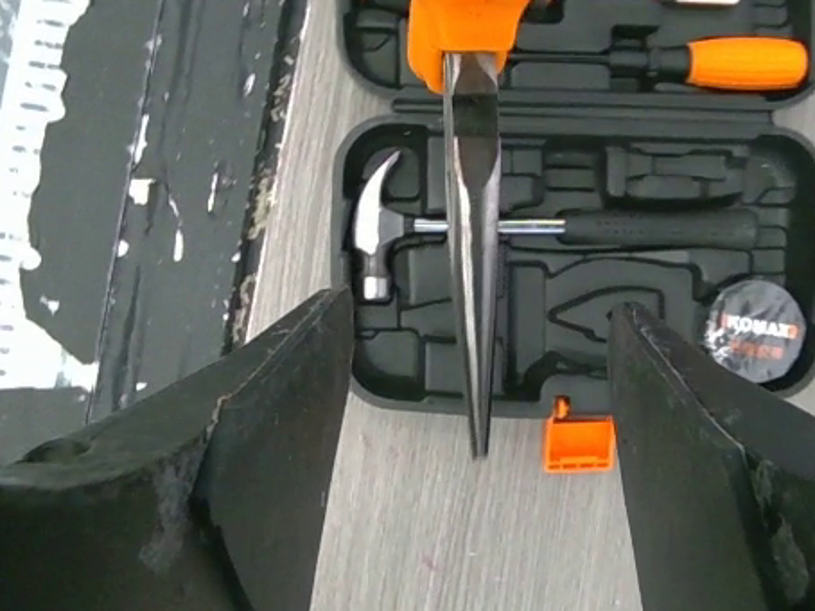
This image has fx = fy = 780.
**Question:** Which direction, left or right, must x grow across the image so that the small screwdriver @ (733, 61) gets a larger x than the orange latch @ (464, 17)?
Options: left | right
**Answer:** right

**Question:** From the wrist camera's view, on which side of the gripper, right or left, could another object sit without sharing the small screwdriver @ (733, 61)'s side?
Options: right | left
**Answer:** left

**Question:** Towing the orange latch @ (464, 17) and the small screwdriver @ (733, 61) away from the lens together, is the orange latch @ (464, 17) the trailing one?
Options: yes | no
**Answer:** yes

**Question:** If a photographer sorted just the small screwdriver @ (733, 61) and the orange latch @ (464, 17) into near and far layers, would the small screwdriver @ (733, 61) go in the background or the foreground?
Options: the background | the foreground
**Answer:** the background

